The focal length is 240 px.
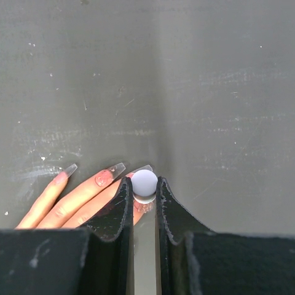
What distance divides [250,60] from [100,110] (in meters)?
0.107

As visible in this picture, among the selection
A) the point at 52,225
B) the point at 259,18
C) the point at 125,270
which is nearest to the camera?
the point at 125,270

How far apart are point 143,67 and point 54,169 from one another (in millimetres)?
103

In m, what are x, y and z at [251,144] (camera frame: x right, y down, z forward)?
(0.071, -0.002, 0.164)

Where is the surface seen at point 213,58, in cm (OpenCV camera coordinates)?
(4.4, -5.9, 15.7)

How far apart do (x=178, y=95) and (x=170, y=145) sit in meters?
0.035

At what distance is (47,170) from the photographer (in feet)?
0.622

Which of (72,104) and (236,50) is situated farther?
(72,104)

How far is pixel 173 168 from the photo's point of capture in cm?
17.4

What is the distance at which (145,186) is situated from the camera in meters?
0.129

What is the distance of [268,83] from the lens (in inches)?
6.11

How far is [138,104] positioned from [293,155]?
11.3 cm

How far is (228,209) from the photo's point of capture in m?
0.174

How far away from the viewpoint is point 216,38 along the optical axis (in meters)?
0.155

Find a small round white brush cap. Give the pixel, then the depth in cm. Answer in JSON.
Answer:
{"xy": [144, 182], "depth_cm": 12.9}

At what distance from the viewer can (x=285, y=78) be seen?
0.502 ft

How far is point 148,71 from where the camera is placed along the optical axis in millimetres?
165

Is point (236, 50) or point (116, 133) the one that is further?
point (116, 133)
